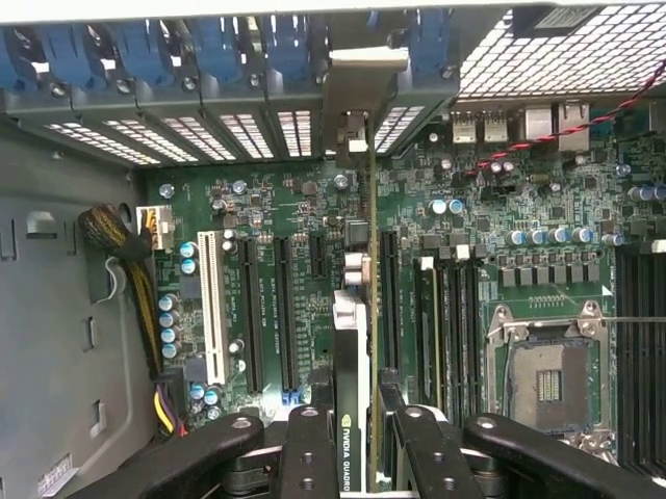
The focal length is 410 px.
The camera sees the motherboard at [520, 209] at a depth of 0.25 meters.
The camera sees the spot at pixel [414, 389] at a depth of 0.25 meters.
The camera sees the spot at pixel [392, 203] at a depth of 0.24 meters.
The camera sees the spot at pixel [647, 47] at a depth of 0.15 meters.
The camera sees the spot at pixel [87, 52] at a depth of 0.11 meters.
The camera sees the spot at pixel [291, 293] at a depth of 0.24 meters.
